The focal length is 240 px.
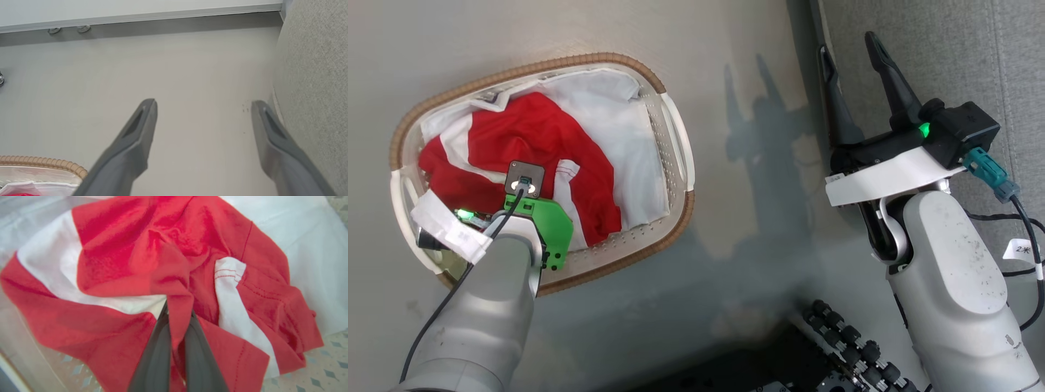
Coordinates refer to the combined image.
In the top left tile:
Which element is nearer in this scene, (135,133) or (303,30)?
(135,133)

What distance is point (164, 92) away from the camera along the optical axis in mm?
526

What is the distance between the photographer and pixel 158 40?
636 mm

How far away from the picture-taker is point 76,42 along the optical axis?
0.687m

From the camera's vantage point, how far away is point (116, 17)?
0.596 meters

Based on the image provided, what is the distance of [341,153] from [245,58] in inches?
16.01

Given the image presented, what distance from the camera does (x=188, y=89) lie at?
0.521m

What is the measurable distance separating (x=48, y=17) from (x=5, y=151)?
328 mm

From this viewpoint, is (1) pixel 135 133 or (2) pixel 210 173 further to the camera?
(2) pixel 210 173

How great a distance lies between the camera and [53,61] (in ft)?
2.136

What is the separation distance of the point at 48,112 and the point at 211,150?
0.369 meters

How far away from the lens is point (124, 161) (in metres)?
0.080

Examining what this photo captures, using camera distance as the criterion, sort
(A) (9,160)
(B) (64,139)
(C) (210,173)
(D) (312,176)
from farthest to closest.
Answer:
(B) (64,139) → (C) (210,173) → (A) (9,160) → (D) (312,176)

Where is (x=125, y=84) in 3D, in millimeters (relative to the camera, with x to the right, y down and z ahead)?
(-112, -33, 561)

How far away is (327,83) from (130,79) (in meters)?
0.445

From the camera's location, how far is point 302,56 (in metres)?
0.233

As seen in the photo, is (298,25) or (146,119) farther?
(298,25)

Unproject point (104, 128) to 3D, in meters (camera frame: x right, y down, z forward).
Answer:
(-0.141, 0.062, 0.496)

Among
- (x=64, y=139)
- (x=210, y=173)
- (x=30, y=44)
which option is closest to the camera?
(x=210, y=173)

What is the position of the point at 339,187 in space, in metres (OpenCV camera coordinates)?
(0.127, 0.069, 0.172)

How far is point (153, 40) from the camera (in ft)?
2.096

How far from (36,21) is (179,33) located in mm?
368

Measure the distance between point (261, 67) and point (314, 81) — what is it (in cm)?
33.0
